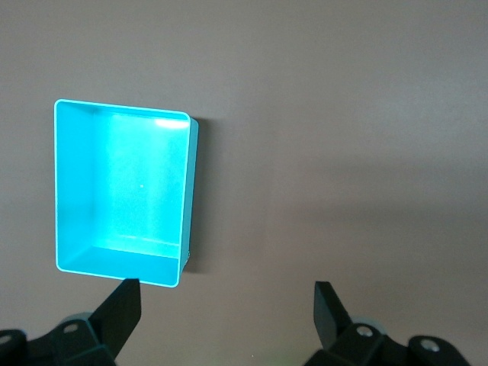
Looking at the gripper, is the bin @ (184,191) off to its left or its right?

left

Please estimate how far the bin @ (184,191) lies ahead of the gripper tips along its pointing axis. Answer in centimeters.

~36.0 cm

